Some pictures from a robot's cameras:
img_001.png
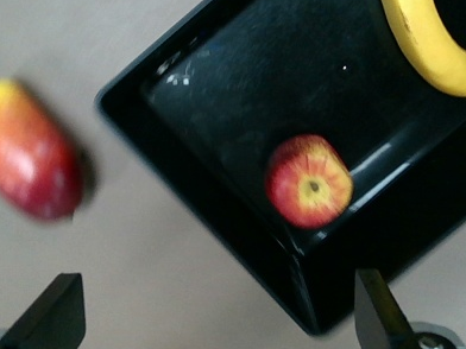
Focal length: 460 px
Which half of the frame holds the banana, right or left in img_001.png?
right
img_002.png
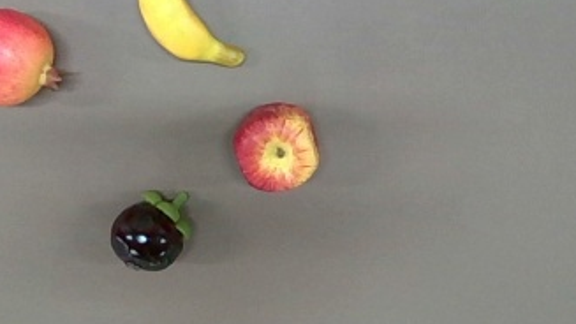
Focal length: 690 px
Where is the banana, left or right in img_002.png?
left
